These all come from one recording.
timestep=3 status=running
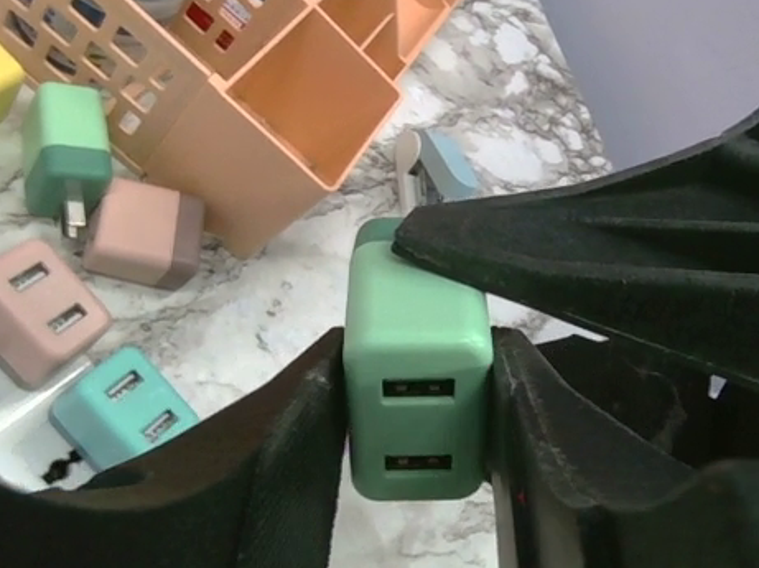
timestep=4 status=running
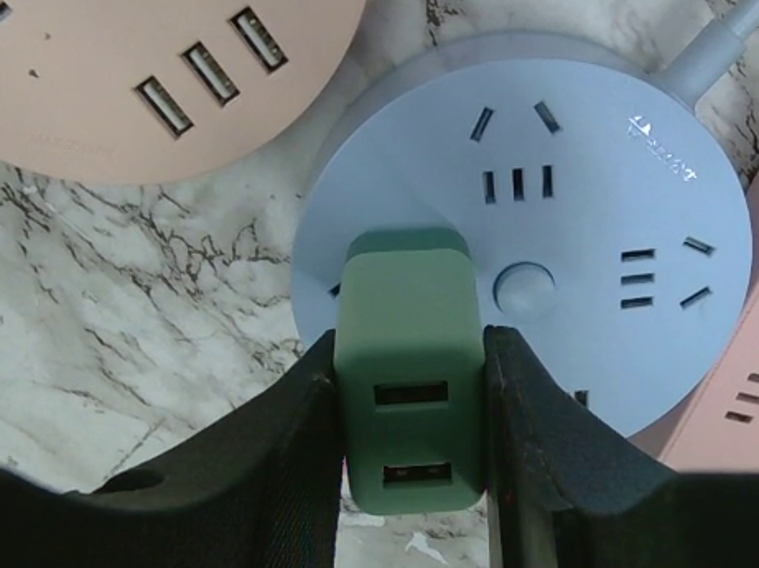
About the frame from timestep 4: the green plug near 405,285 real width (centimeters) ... 2.5
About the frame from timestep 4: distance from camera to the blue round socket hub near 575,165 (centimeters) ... 15.4
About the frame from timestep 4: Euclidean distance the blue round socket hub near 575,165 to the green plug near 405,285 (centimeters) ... 4.7
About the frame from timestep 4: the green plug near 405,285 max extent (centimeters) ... 5.8
